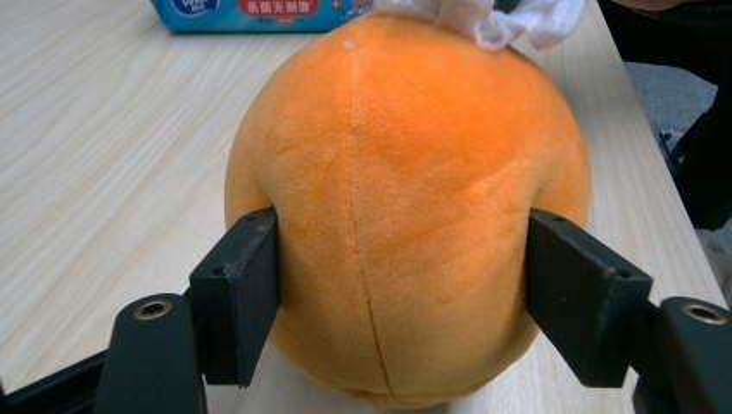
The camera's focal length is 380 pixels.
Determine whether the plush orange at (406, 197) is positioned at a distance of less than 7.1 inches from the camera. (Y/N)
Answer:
Y.
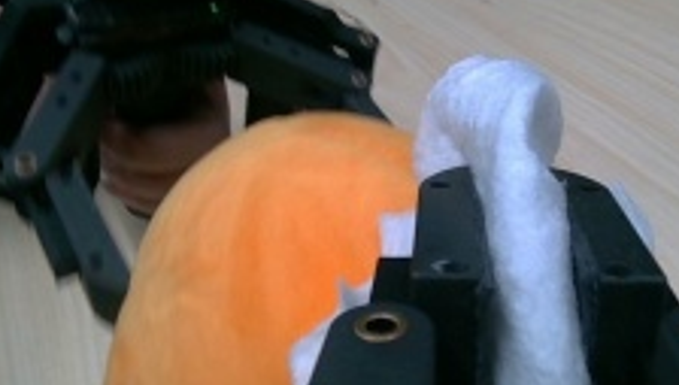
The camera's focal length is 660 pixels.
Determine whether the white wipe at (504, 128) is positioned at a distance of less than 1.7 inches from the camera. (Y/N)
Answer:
N.
